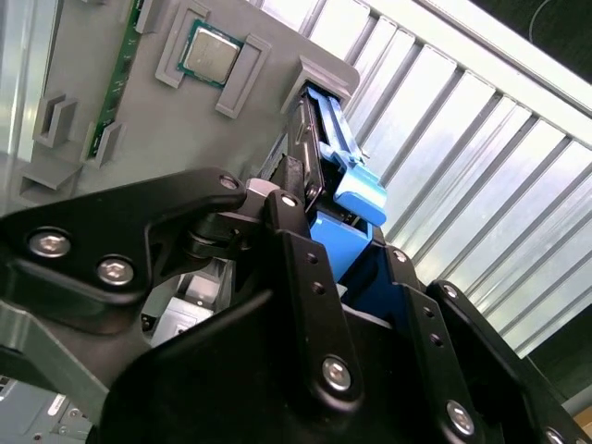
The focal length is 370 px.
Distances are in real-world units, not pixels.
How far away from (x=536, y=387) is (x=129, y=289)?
3.76 inches

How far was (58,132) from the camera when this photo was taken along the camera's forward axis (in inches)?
10.95

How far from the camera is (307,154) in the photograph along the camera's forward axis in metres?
0.16

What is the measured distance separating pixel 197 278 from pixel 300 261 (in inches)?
12.53

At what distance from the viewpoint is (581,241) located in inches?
14.37

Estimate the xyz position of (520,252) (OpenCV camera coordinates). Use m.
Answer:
(0.230, 0.033, 0.371)

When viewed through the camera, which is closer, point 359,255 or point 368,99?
point 359,255

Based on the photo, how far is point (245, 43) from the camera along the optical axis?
10.08 inches

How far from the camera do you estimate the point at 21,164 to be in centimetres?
31.6

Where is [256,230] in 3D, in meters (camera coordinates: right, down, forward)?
(-0.011, 0.003, 0.109)

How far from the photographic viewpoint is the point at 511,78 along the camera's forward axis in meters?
0.28

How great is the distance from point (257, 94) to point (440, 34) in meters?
0.14

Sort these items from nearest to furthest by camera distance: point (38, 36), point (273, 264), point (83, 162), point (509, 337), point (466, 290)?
point (273, 264) < point (38, 36) < point (83, 162) < point (466, 290) < point (509, 337)

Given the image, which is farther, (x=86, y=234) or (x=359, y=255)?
(x=359, y=255)

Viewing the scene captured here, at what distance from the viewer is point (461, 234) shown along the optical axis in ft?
1.18

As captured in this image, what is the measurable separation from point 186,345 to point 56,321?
0.02 m

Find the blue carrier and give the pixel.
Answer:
(360, 194)

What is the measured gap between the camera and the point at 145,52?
26.5 centimetres
